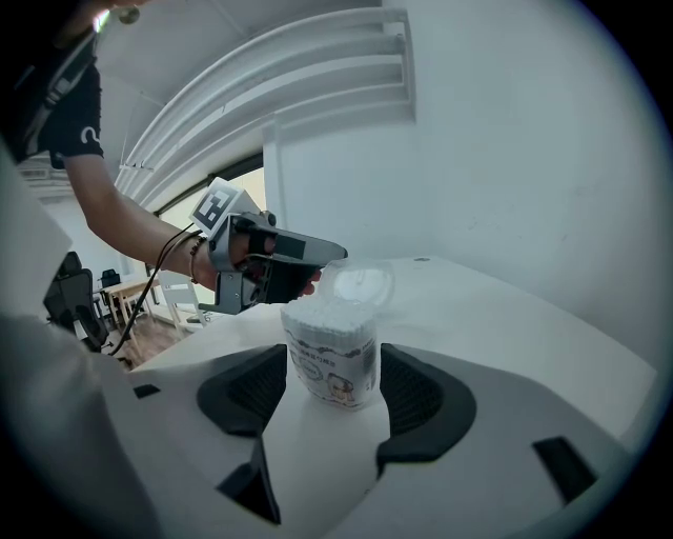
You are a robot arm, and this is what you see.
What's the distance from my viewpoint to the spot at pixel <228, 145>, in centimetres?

~100.0 centimetres.

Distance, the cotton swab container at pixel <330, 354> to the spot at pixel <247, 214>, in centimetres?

~16.3 centimetres.

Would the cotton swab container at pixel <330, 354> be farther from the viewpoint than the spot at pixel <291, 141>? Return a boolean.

False

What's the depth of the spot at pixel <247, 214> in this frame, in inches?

~6.3 inches.

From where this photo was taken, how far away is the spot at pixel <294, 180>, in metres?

~0.977 metres.

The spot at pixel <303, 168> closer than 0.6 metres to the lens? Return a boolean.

False

